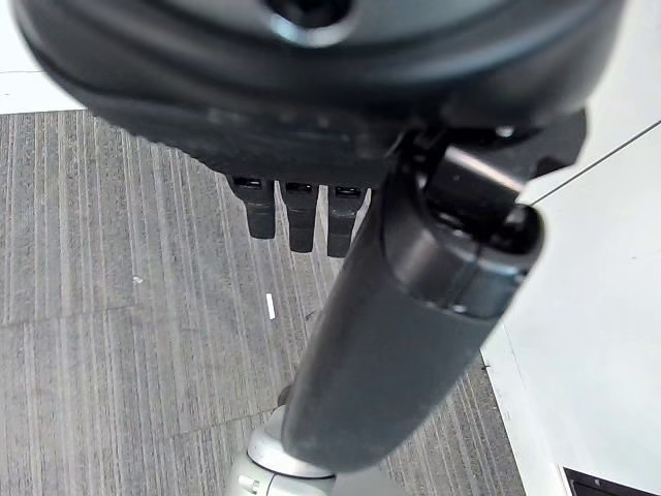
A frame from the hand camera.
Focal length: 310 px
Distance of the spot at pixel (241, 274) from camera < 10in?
No.
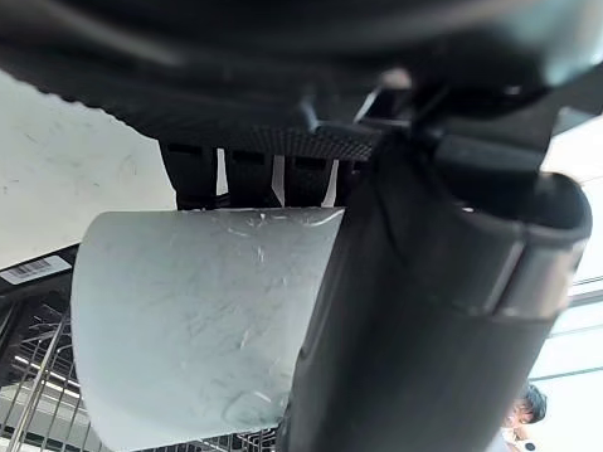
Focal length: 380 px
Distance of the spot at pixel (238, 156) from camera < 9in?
Yes.
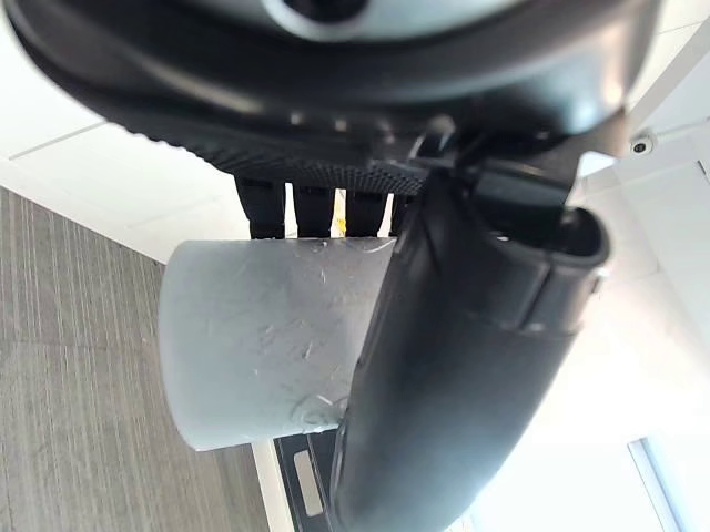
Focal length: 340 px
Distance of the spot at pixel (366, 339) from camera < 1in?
No.
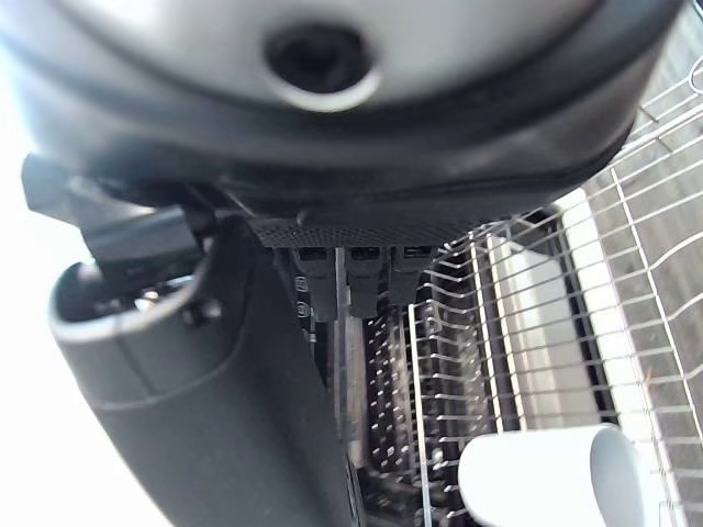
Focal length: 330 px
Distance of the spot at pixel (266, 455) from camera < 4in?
Yes.
